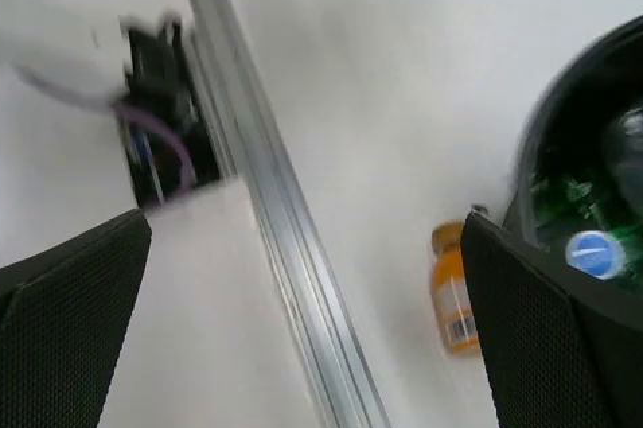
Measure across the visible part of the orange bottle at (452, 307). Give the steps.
Actual size ≈ 12.1 cm
Edges: (442, 223), (459, 354)
Apparent size = sqrt((459 - 442)^2 + (354 - 223)^2) = 132 px
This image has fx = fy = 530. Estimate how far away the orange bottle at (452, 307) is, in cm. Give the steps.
Distance = focal length * actual size / apparent size = 530 * 12.1 / 132 = 48.6 cm
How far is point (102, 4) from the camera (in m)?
0.681
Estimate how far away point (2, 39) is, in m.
0.382
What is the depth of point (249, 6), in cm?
65.0
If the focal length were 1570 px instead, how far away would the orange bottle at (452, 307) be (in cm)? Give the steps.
Distance = focal length * actual size / apparent size = 1570 * 12.1 / 132 = 143.9 cm
